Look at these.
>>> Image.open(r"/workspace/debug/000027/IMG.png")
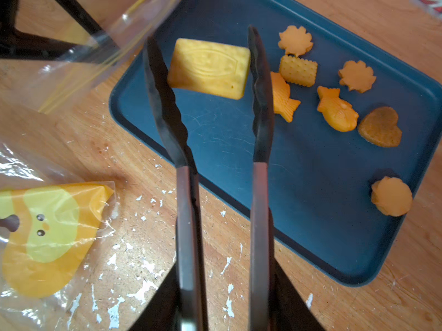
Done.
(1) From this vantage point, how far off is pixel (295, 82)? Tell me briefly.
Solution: Somewhere near 24.7 centimeters.
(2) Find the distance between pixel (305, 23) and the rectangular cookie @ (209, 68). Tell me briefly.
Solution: Around 23.7 centimeters, point to point.
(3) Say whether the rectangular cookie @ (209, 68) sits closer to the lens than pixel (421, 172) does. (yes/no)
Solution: Yes.
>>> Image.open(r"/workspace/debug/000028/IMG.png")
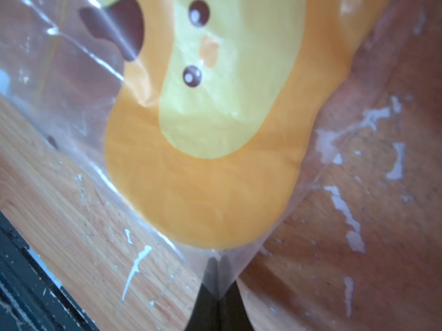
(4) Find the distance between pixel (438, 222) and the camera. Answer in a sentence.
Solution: It's roughly 7.7 centimeters from the lens.
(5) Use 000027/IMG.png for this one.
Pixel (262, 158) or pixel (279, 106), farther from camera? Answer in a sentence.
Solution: Pixel (279, 106) is further.
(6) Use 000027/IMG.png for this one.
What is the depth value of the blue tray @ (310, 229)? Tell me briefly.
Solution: Around 22.3 centimeters.
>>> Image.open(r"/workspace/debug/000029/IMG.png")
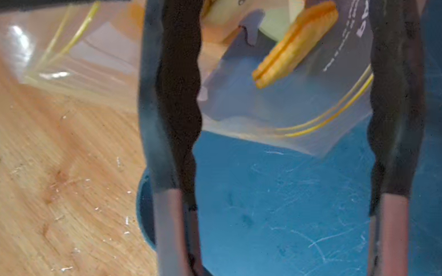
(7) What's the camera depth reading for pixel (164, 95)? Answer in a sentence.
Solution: It's about 9.0 centimeters away.
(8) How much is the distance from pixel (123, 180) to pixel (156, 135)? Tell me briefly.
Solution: roughly 20.1 centimeters
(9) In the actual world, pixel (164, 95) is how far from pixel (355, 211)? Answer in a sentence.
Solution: I'd say 14.8 centimeters.
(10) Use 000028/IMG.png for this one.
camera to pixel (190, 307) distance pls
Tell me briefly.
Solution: Approximately 11.9 centimeters.
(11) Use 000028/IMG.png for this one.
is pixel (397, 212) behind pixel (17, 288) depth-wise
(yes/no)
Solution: No.
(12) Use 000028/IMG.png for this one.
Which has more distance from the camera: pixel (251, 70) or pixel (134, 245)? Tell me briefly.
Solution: Looks like pixel (134, 245).
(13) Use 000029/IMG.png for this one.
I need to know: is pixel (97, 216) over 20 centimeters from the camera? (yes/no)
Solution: Yes.
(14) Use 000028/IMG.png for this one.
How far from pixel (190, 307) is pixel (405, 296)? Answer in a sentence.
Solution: That's roughly 11.1 centimeters.
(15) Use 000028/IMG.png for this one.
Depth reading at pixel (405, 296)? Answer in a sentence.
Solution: The camera is 8.4 centimeters from pixel (405, 296).
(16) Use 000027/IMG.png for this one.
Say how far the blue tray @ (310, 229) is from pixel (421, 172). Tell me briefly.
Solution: Estimated: 15.0 centimeters.
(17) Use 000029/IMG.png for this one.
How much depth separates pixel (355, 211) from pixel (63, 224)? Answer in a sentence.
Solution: Pixel (63, 224) is farther by 8.5 centimeters.
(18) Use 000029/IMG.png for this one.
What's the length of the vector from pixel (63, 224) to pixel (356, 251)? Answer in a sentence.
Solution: It comes to 20.3 centimeters.
